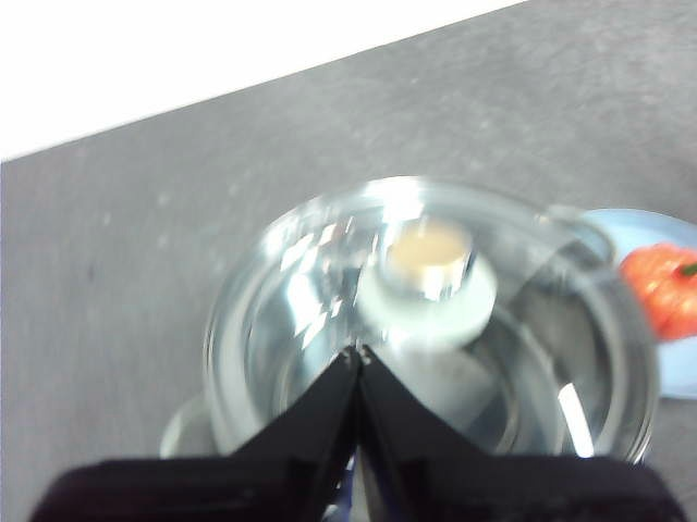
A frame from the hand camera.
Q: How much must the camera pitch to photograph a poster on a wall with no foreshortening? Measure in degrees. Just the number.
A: 47
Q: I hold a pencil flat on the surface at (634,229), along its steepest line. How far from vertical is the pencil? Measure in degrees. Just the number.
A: 79
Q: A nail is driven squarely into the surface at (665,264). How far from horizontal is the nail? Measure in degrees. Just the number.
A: 85
